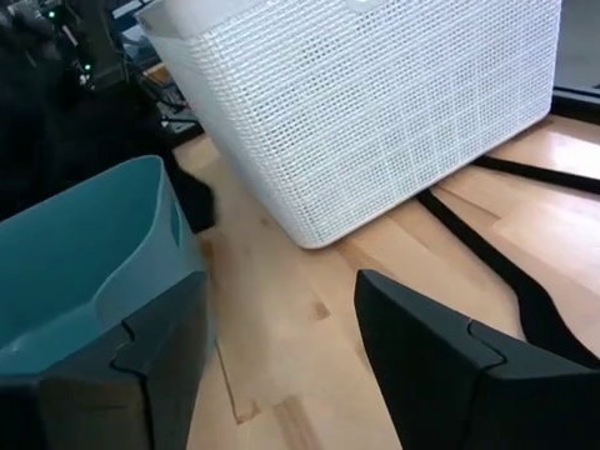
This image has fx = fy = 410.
Lateral offset, tool tip to the white basket located at (380, 101), in metres? No need to be exact. Digits only. Use signs: + is right.
+0.08
How far must the jaws travel forward to reach the level of the white basket located at (380, 101), in metres? No need to be exact. Digits only.
0.21
From the camera's perspective on the wrist, up or down to point at the white basket located at (380, 101)?
up
